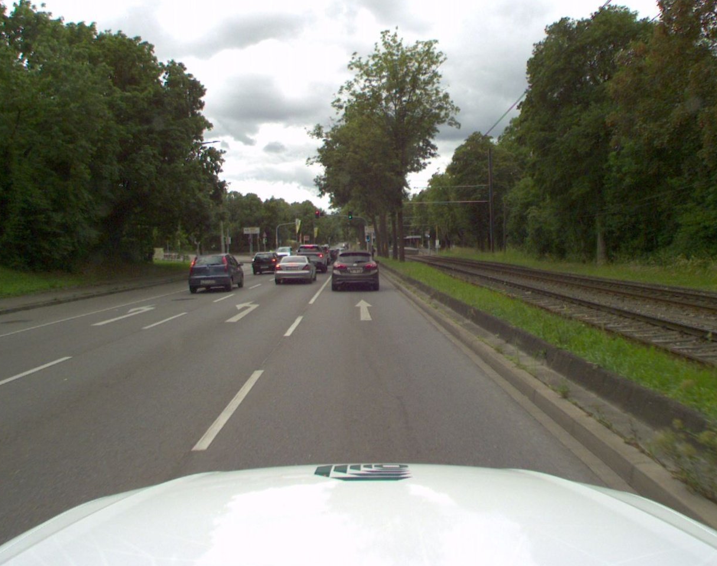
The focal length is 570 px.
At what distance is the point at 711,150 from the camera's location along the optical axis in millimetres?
19429

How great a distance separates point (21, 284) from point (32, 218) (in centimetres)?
293

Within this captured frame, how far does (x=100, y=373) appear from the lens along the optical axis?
7.42 m

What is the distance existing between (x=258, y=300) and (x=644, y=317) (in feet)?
35.8

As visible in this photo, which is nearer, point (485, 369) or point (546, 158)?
point (485, 369)

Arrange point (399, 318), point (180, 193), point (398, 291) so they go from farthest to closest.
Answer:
point (180, 193) > point (398, 291) > point (399, 318)

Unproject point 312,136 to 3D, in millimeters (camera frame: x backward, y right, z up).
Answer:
(-38581, -3147, 9956)

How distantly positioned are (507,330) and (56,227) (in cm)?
2388

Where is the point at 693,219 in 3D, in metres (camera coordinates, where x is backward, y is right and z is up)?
(-23.27, 13.58, 2.59)

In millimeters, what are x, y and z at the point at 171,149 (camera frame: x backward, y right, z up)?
(-35379, -11736, 8326)

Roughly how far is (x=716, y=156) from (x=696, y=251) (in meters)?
6.69

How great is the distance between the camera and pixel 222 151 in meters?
45.8

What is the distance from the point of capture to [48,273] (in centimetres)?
2751

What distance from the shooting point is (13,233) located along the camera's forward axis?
25026 mm

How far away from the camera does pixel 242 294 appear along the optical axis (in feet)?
66.8

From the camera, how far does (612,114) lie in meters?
28.4

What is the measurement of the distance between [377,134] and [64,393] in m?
39.5

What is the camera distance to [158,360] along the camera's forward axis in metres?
8.35

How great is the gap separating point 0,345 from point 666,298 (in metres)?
15.5

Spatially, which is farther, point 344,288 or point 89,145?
point 89,145

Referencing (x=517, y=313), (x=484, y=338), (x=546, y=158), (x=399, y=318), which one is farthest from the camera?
(x=546, y=158)

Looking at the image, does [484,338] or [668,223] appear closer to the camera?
[484,338]

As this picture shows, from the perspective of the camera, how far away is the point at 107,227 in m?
35.5
